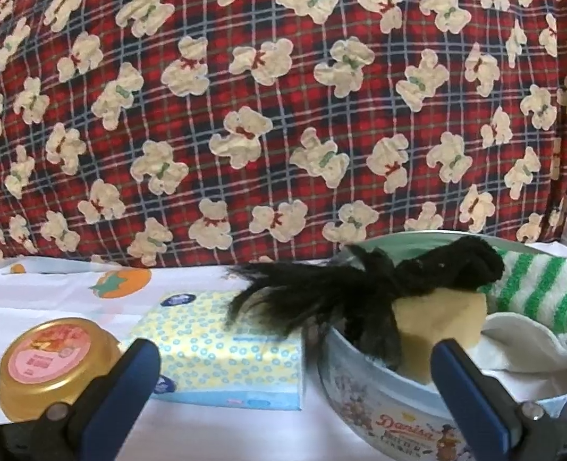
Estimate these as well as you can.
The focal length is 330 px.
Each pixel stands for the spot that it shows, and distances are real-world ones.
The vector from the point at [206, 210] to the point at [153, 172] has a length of 86 mm.
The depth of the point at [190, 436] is 180 mm.
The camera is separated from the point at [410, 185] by 420 mm.
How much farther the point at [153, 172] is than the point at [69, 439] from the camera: 331 mm.
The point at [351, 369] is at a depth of 169 mm.
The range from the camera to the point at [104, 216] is 405 mm.
